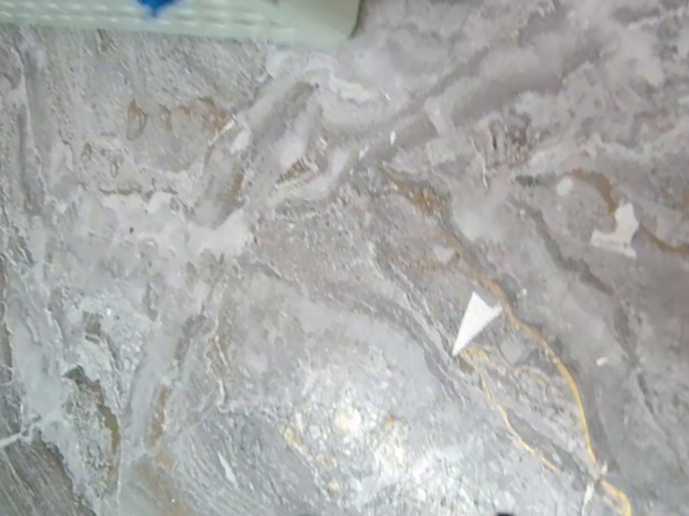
pixel (172, 309) distance from viewpoint	25.0 centimetres.
range to pixel (184, 102)	24.8 centimetres.
depth at pixel (598, 107)	16.0 centimetres.
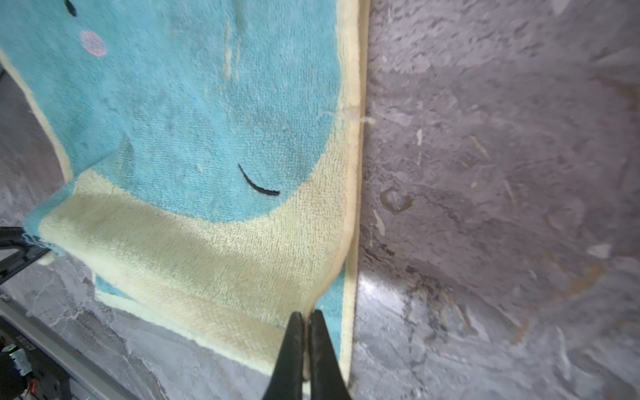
pixel (308, 223) distance from viewpoint	12.1 centimetres.
range to pixel (515, 145)	8.9 centimetres.
depth at pixel (558, 278)	9.1 centimetres.
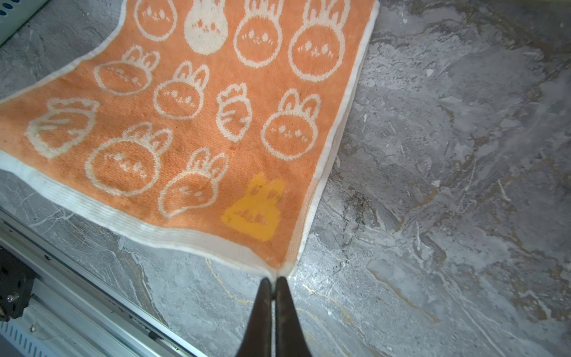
pixel (55, 27) distance from viewpoint	27.0 centimetres.
range to pixel (216, 106)	19.6 centimetres.
depth at pixel (216, 94)	19.8 centimetres.
